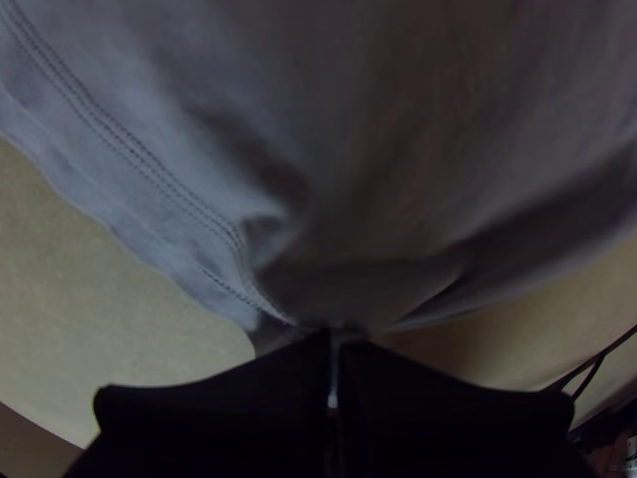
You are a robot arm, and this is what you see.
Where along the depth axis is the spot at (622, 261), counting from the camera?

Depth: 11.6 centimeters.

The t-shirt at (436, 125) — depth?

Its depth is about 7.8 centimeters.

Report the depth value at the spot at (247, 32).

It's about 6.2 centimeters away.

